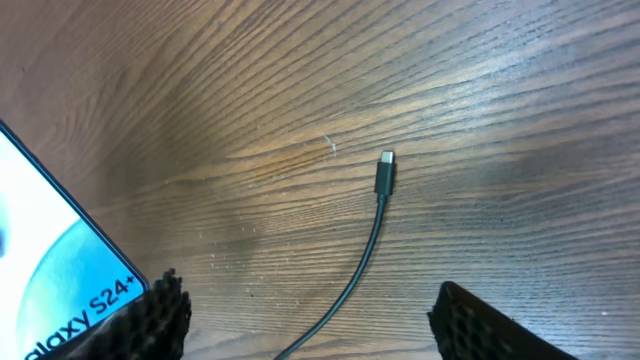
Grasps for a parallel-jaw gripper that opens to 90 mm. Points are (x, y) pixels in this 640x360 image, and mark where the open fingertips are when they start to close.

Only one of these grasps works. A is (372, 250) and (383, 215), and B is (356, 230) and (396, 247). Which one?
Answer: B

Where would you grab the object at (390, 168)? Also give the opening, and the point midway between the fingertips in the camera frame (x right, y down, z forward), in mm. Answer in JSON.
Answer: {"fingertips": [[359, 225], [397, 241]], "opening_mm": 27, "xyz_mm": [40, 36, 214]}

